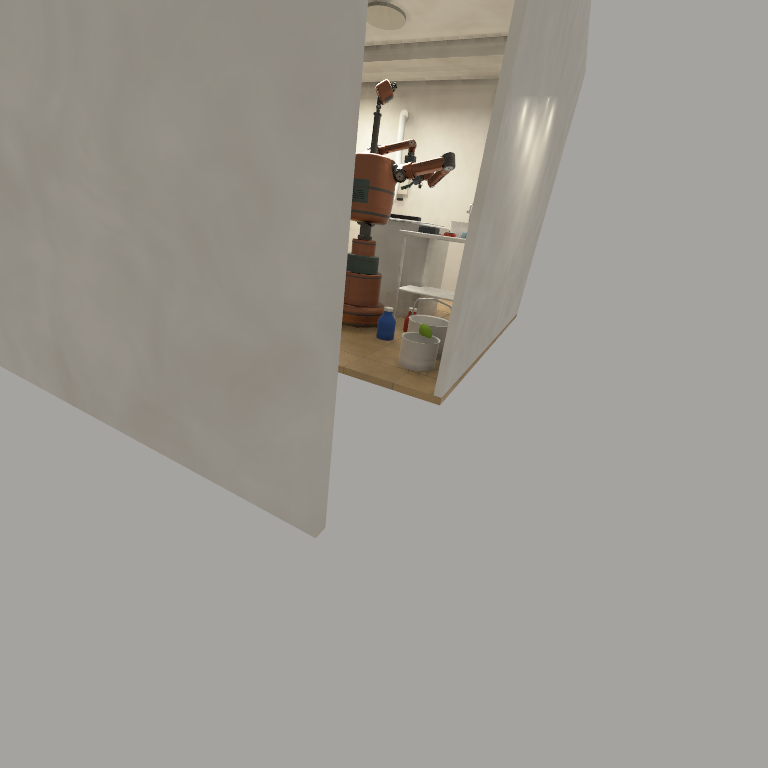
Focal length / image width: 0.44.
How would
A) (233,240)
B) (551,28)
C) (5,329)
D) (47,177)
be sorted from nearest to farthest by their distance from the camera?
(233,240), (47,177), (5,329), (551,28)

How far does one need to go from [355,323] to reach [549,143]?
2.21 metres

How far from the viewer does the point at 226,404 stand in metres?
1.03

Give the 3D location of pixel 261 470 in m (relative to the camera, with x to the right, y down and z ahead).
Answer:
(-0.366, 0.258, 1.056)

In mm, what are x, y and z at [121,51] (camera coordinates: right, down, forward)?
(-595, -754, 802)

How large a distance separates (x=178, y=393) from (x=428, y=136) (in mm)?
4992

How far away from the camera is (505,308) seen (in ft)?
11.60

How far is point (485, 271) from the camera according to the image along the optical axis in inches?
83.68

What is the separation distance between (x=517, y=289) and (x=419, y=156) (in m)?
2.38

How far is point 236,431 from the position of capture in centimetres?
105.1

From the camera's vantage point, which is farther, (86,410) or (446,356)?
(446,356)

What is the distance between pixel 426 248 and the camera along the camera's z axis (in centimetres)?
343.4

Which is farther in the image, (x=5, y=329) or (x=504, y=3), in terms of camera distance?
(x=504, y=3)

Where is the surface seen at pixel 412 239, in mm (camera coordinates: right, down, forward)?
(279, -1415, 3464)

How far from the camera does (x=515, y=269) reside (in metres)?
3.35

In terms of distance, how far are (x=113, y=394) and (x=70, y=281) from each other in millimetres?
408

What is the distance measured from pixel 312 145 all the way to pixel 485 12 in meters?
3.67

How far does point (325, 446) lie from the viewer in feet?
3.05

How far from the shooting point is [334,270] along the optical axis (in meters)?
0.74

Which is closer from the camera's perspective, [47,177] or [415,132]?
[47,177]

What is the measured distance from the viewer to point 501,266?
259.0cm

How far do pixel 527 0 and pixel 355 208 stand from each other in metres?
1.67

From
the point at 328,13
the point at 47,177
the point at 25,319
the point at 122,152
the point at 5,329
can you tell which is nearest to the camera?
the point at 328,13
